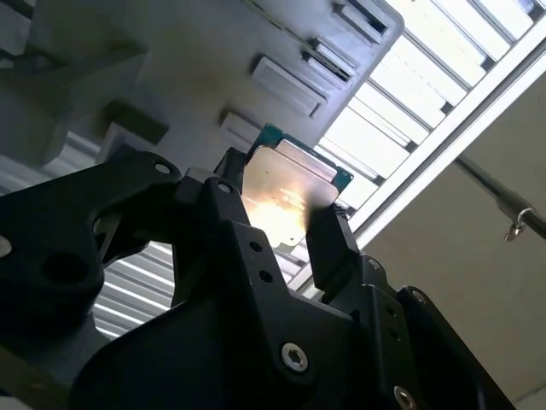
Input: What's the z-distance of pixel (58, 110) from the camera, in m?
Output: Around 0.129 m
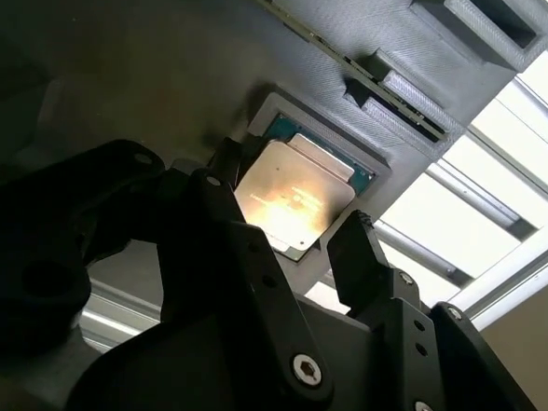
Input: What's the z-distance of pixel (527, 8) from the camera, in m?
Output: Around 0.105 m
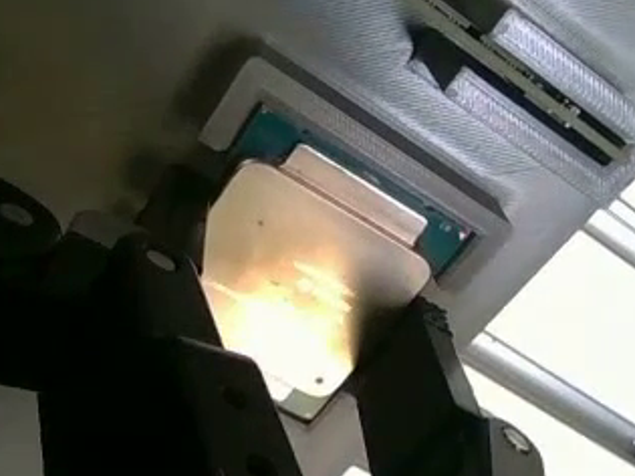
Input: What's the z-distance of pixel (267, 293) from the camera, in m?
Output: Around 0.143 m
